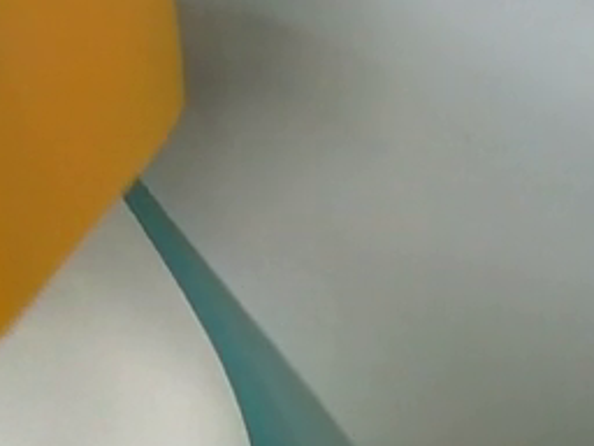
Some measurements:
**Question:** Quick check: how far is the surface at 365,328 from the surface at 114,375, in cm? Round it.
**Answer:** 3cm.

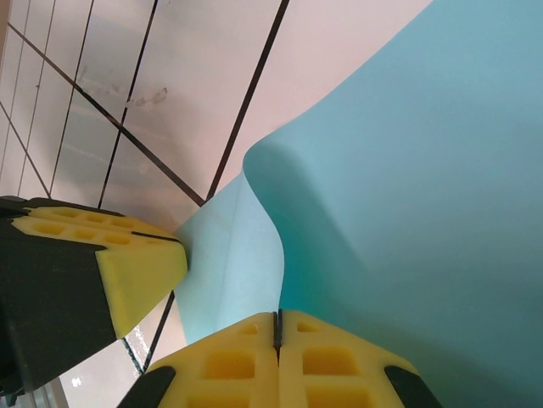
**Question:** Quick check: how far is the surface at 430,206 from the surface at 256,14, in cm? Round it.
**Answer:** 10cm.

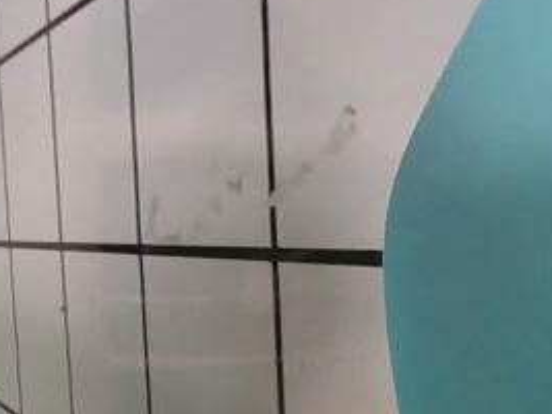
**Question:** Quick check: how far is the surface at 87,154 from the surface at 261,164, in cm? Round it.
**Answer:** 15cm.

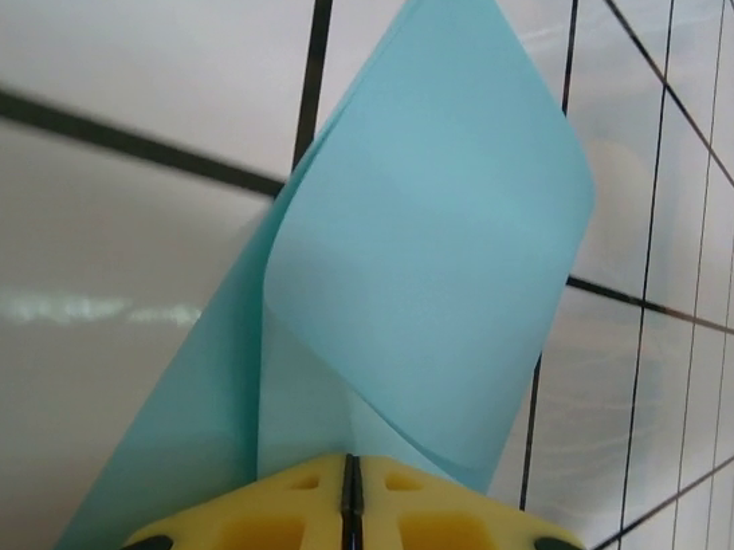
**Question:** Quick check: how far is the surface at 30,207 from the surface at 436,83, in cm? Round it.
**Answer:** 9cm.

